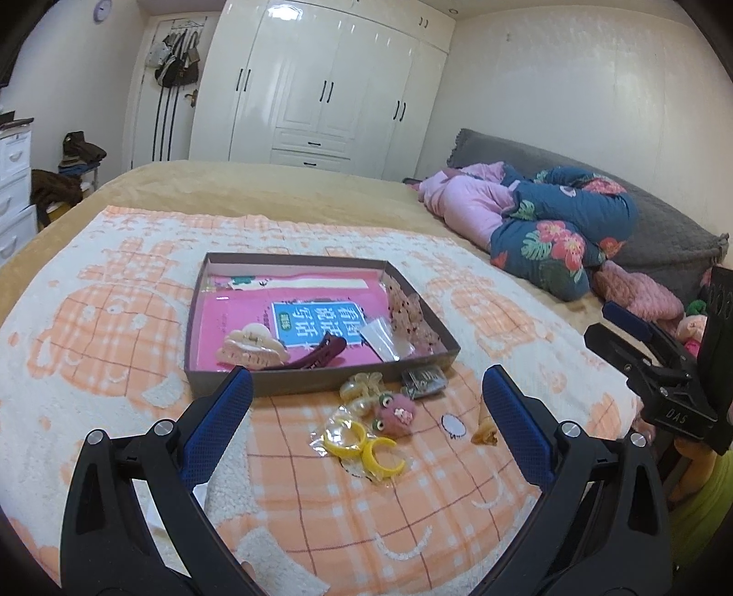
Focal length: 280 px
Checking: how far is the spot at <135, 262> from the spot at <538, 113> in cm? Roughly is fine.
239 cm

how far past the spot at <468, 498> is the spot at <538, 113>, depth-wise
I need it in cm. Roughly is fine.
131 cm

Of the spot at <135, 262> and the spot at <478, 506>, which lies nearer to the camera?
The spot at <478, 506>

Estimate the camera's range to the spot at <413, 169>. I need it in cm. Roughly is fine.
292 cm

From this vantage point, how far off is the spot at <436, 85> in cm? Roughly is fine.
242 cm

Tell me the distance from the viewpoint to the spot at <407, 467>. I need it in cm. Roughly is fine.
21 cm

